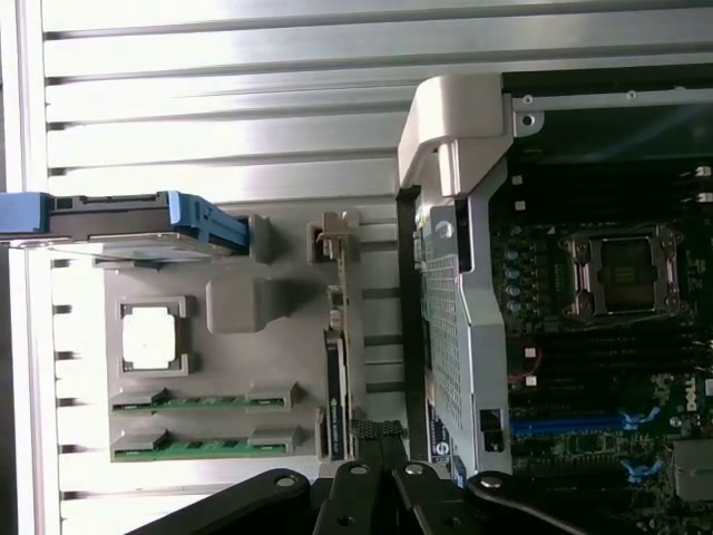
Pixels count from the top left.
How much distance separates the camera from point (611,401) in millimetres? Answer in a sentence.
The distance between the camera and point (611,401) comes out to 351 mm.
From this vantage point, how far off is point (186,341) in millimetres? Answer in a sentence.
Point (186,341) lies at roughly 365 mm from the camera.
Of point (233,57) and point (46,208), which sits deeper in the scene? Answer in a sentence.
In terms of distance to the camera, between point (233,57) and point (46,208) the larger belongs to point (233,57).
